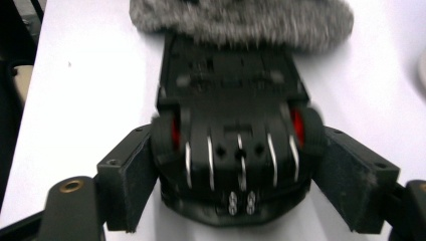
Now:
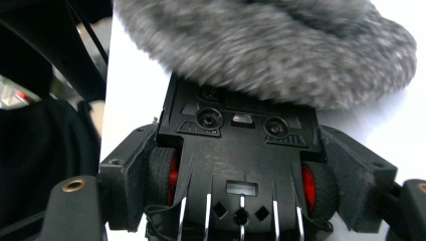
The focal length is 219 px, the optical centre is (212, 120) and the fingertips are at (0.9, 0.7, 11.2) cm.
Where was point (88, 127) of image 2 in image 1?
[11, 93]
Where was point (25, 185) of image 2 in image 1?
out of view
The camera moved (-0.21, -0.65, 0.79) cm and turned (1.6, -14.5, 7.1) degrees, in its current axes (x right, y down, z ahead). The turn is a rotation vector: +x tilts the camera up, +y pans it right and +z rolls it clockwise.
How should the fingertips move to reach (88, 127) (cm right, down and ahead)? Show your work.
Same point in image 1: (11, 93)
Lens distortion: small
Corrected for the turn = (11, 93) rotated by (-1.6, 14.5, -7.1) degrees = (94, 121)
Parallax in x = 94 - 88 = 6 px, too small to triangulate
Depth ~ 28.0 cm
Right of the camera = (x - centre x) * depth / focal length = (88 - 212) * 28.0 / 219 = -15.9 cm
Down from the camera = (y - centre y) * depth / focal length = (127 - 120) * 28.0 / 219 = 0.9 cm
Offset = (right, down, depth) - fingertips = (-15.9, 0.9, 28.0) - (0.9, 0.7, 11.2) = (-16.8, 0.2, 16.8) cm
Would the fingertips close on that exact spot? no
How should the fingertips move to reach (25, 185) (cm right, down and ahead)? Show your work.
Same point in image 1: out of view, so can't triangulate
Depth ~ 20.6 cm
Right of the camera ~ -17.8 cm
Down from the camera ~ 6.2 cm
Offset = (right, down, depth) - fingertips = (-17.8, 6.2, 20.6) - (0.9, 0.7, 11.2) = (-18.7, 5.5, 9.4) cm
Would the fingertips close on that exact spot? no
